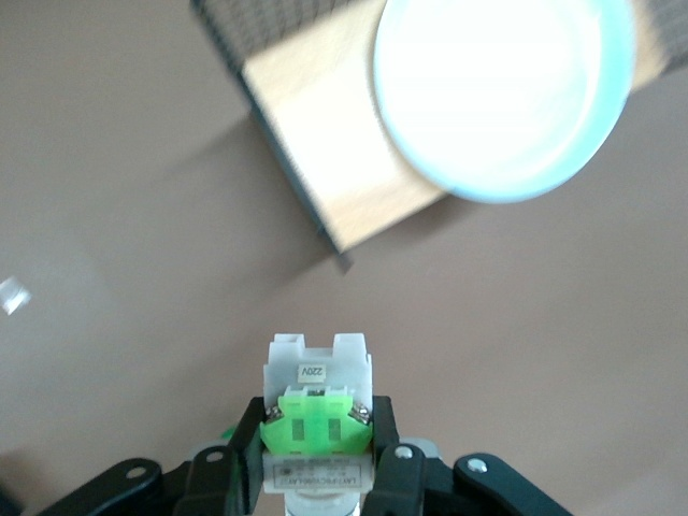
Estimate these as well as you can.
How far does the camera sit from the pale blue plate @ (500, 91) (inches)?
12.1
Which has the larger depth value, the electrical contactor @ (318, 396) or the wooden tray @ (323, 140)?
wooden tray
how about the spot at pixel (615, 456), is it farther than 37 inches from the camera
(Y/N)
N
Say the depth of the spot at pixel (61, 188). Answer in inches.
17.2
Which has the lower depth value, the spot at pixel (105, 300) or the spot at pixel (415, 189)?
spot at pixel (415, 189)
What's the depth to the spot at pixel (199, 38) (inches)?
17.0
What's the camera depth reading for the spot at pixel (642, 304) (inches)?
20.8
